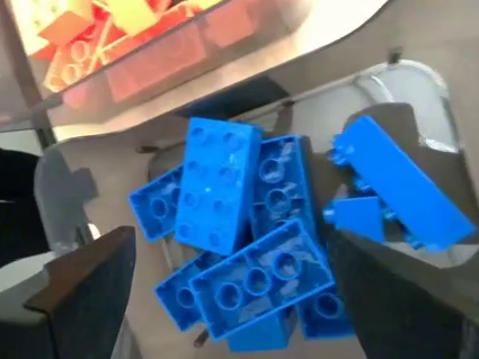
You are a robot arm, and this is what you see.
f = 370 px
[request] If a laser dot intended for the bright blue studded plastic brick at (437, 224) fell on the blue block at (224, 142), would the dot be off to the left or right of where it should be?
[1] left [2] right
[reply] [1] left
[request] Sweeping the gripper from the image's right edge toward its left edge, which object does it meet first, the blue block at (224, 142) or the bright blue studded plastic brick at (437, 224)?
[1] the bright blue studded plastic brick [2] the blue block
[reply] [1] the bright blue studded plastic brick
